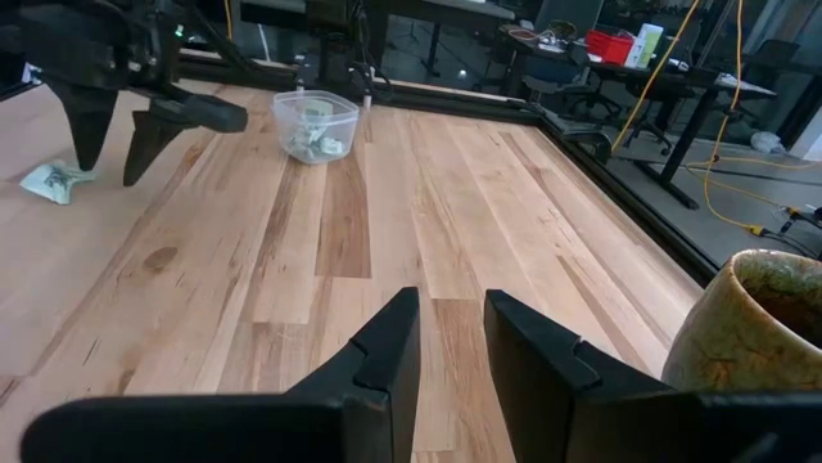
Compared with the fingertips, the brown opaque cup located at [746, 346] sits off to the side by 0.13 m to the right.
From the lens, the brown opaque cup located at [746, 346] is about 0.18 m away.
Measured in the wrist cam image, the brown opaque cup located at [746, 346]'s vertical distance from the end effector's aim line is 0.05 m down.
